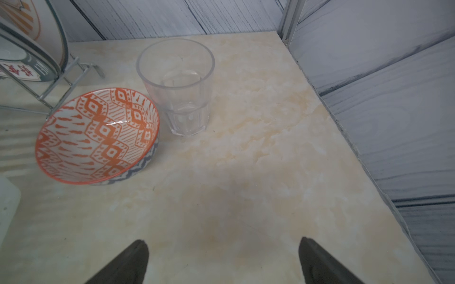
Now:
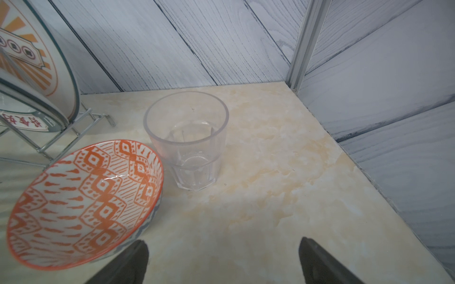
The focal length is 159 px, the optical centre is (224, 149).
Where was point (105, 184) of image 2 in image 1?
[107, 129]
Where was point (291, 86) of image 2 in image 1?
[283, 37]
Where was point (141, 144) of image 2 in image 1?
[136, 92]
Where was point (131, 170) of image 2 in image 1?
[129, 117]
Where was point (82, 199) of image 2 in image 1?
[89, 141]
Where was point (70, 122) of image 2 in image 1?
[62, 71]
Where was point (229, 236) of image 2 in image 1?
[216, 170]
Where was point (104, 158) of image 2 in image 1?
[103, 106]
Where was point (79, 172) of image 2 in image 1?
[82, 117]
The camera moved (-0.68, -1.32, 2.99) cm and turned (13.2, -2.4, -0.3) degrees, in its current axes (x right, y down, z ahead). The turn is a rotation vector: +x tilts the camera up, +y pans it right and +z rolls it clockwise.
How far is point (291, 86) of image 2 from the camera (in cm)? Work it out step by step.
Match in image 1: (283, 37)
Lens distortion: small, but non-square pixels can throw off triangulation
Estimated depth ≈ 41.4 cm
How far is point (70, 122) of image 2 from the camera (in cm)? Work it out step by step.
Match in image 1: (62, 71)
Lens distortion: small, but non-square pixels can throw off triangulation
Estimated depth ≈ 20.2 cm
